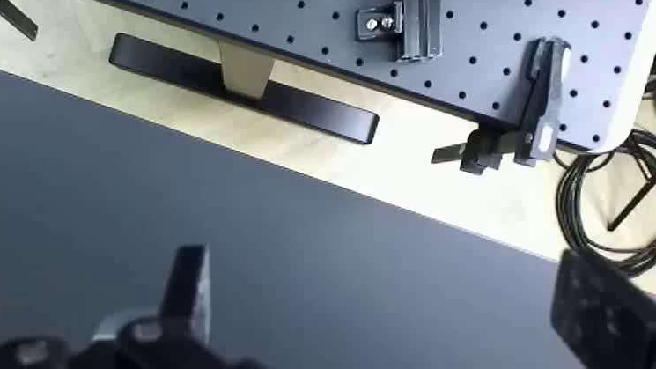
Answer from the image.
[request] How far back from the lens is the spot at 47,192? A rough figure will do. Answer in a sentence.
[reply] Along the camera's viewing axis, the spot at 47,192 is 65 cm out.
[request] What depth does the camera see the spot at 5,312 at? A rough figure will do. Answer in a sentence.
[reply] The estimated depth of the spot at 5,312 from the camera is 65 cm.
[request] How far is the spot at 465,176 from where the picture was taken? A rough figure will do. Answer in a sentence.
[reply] The camera sees the spot at 465,176 at a depth of 154 cm.
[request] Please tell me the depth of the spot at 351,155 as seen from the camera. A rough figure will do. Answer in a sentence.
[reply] The photo places the spot at 351,155 at a depth of 150 cm.
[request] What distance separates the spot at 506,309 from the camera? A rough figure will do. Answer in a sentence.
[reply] Looking through the camera, the spot at 506,309 is about 72 cm away.
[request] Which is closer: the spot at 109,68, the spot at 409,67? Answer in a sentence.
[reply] Checking the spot at 109,68 against the spot at 409,67, the one with less depth is the spot at 409,67.
